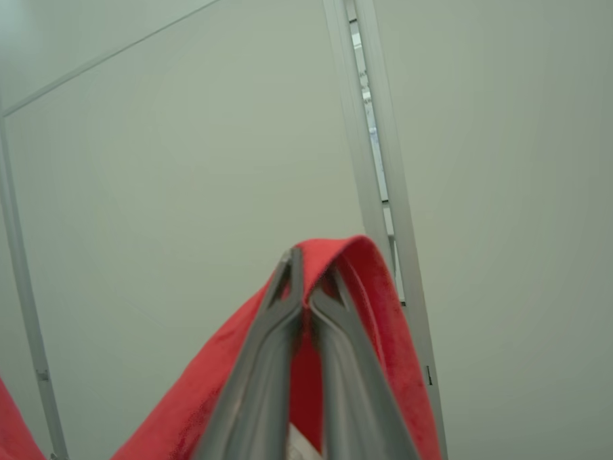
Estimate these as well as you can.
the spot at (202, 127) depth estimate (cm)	68.3
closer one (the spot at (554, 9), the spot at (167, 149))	spot at (554, 9)
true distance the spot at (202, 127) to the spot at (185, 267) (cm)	30.1
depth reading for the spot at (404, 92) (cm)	55.9
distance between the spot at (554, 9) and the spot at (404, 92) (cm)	23.3
